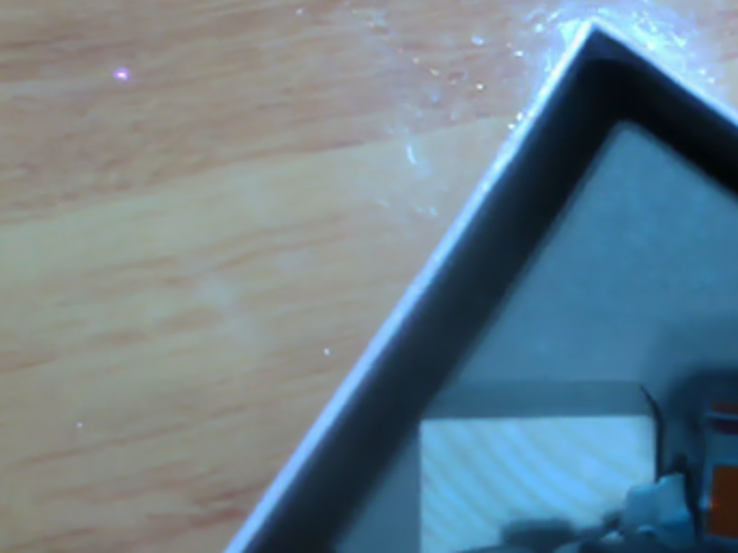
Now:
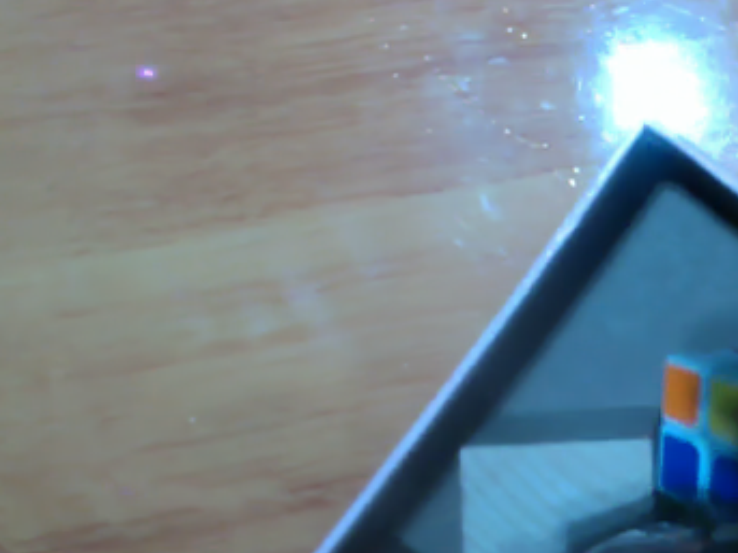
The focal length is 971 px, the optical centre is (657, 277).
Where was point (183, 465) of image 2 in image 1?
[70, 479]
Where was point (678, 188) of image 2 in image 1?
[640, 128]
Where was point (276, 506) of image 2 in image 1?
[181, 522]
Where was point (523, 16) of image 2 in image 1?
out of view
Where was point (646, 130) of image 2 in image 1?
[595, 31]
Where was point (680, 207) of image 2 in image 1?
[645, 151]
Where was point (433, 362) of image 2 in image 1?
[360, 344]
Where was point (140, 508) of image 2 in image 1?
[22, 532]
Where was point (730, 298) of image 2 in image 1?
[701, 252]
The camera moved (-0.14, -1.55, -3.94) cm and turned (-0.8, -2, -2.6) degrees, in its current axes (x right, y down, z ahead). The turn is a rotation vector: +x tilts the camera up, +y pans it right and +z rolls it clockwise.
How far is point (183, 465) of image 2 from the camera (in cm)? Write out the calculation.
In image 1: (70, 479)
Lens distortion: small
Without the rotation = (70, 479) rotated by (0.8, 2, 2.6) degrees = (109, 436)
Shift in x = 109 - 183 = -74 px
Pixels from centre = 109 - 657 = -548 px
Depth = (focal length * move right - pixels from centre * move ahead) / shift = (971 * (-0.14) - (-548) * (-3.94)) / (-74) = (-135.94 - 2159.12) / (-74) = -2295.06 / (-74) = 31.0 cm
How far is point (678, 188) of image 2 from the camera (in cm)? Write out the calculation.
In image 1: (640, 128)
Lens distortion: small
Without the rotation = (640, 128) rotated by (0.8, 2, 2.6) degrees = (681, 114)
Shift in y = 114 - 188 = -74 px
Pixels from centre = 114 - 277 = -163 px
Depth = (focal length * move down - pixels from centre * move ahead) / shift = (971 * (-1.55) - (-163) * (-3.94)) / (-74) = (-1505.05 - 642.22) / (-74) = -2147.27 / (-74) = 29.0 cm
